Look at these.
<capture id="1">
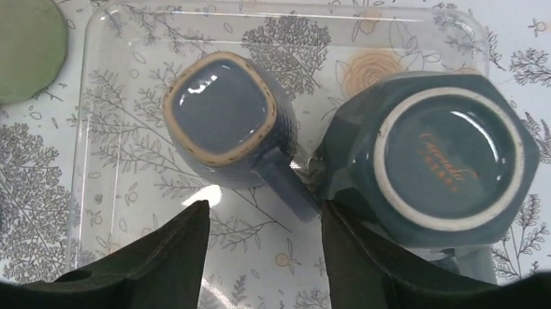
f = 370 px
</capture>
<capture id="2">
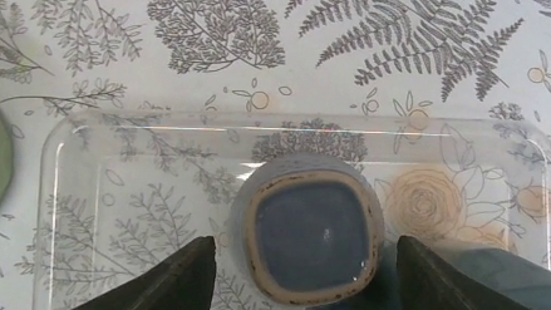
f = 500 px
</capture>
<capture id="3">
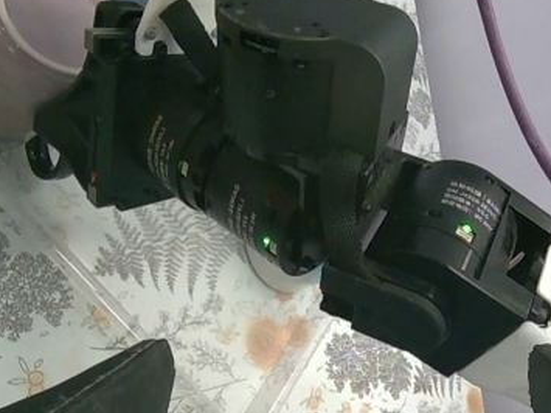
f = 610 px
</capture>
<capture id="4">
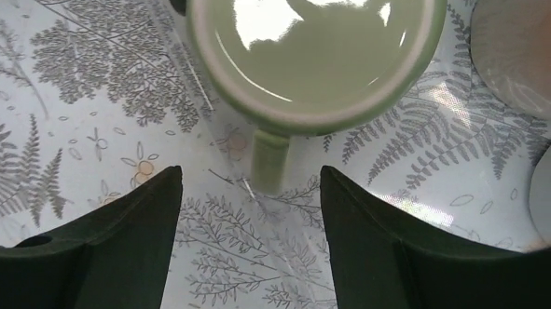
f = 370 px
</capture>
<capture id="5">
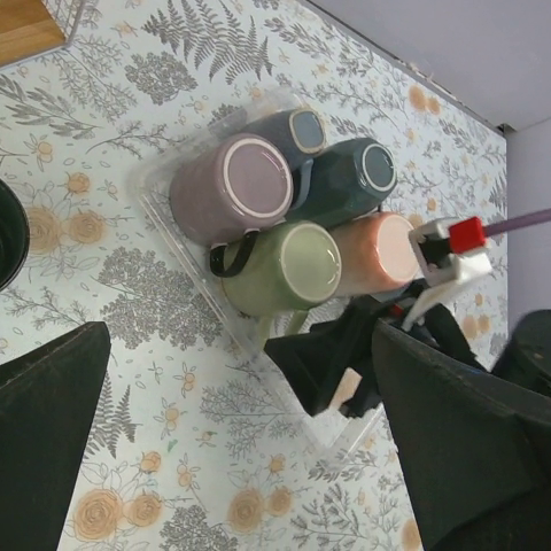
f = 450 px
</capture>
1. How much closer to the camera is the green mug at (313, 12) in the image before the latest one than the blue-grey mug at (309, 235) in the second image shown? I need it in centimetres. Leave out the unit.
4.8
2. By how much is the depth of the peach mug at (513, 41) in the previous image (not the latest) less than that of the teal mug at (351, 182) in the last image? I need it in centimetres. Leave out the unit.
28.2
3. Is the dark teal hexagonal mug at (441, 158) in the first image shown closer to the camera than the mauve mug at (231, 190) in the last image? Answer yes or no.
yes
